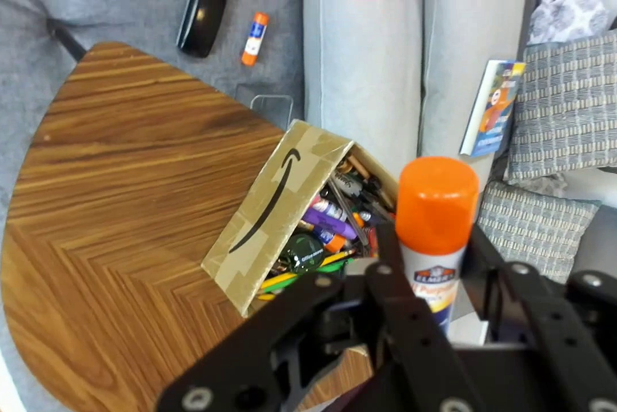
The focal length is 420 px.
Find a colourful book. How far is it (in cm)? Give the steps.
Location: (493, 109)
Endpoints: (478, 157), (508, 60)
Span in the image = √((508 - 478)² + (157 - 60)²) = 102 px
Physical span ≈ 28.0 cm
Depth = focal length · physical span / span in the image = 420 · 28.0 / 102 = 115.3 cm
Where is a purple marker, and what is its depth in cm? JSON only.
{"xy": [327, 222], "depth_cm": 47.5}
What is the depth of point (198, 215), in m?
0.448
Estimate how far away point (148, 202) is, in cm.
41.0
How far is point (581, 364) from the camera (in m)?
0.081
